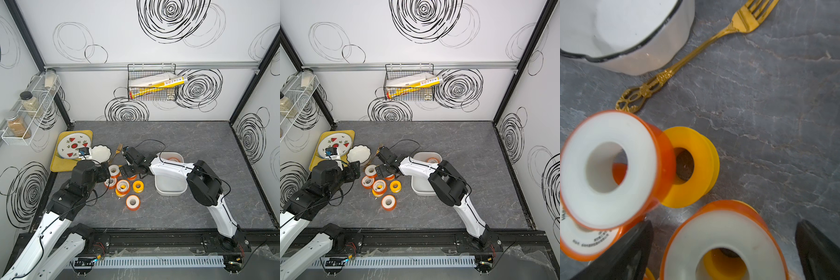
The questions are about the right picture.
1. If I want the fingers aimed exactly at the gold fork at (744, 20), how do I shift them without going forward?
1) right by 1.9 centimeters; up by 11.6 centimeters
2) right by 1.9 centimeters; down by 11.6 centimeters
1
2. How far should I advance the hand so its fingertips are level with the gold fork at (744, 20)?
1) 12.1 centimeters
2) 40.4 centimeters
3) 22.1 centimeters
1
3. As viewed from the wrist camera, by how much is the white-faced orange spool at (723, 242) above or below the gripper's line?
Down by 0.6 centimeters
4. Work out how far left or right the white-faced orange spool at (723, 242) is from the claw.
Left by 0.1 centimeters
